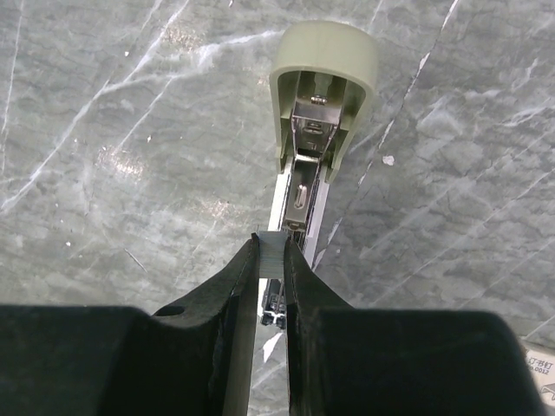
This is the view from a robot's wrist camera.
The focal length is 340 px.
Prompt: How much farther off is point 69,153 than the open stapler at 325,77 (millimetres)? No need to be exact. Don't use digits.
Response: one hundred twenty-one millimetres

